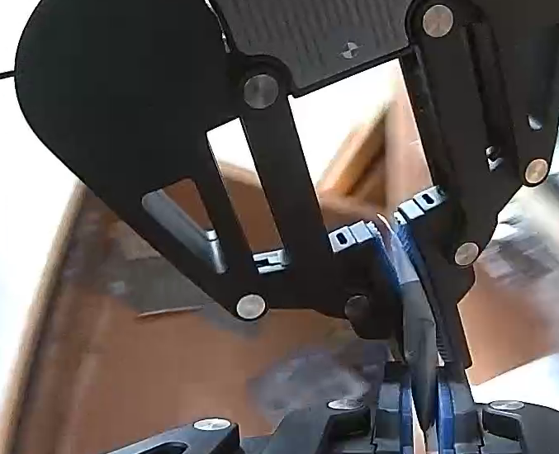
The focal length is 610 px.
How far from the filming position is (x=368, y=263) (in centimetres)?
14.0

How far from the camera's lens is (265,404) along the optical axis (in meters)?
0.438

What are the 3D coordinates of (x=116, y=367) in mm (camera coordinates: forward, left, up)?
(417, 117, -97)

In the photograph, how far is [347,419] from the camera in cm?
10.4

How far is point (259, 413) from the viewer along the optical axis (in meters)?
0.434

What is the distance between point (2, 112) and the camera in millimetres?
1495

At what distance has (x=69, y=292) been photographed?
0.377 meters

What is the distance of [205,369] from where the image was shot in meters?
0.440

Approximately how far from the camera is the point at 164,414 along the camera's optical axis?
0.411 metres

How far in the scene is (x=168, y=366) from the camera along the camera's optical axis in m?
0.431
